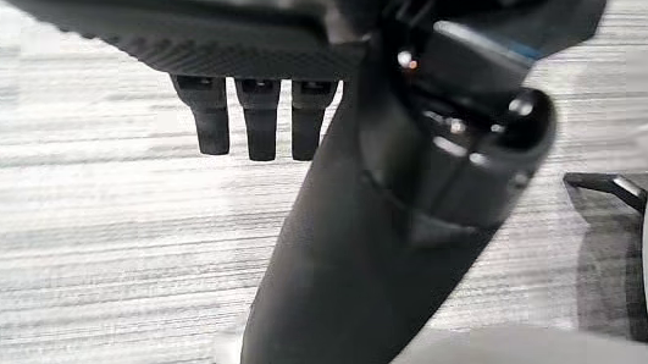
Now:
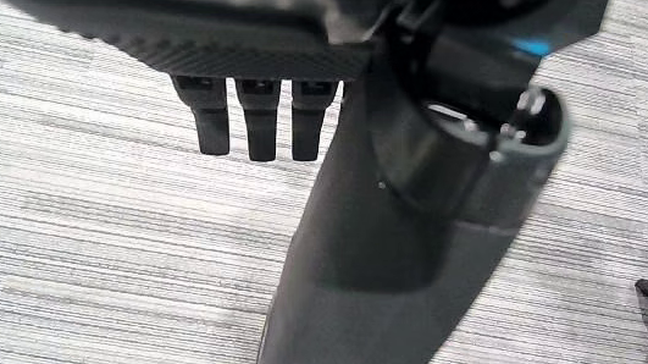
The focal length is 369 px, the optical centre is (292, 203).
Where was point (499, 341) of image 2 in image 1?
hidden
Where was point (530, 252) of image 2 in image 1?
hidden
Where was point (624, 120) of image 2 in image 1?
hidden
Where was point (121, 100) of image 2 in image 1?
[60, 125]
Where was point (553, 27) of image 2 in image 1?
on the gripper
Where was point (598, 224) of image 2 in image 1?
hidden
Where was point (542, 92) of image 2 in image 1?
on the gripper
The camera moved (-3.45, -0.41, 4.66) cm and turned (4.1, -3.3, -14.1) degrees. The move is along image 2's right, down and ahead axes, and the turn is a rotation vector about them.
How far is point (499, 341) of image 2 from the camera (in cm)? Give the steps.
Match in image 1: hidden, so can't triangulate
Depth by eye ≈ 55.3 cm
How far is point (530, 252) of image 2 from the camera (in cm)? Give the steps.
Match in image 1: hidden, so can't triangulate
Depth by eye ≈ 59.6 cm
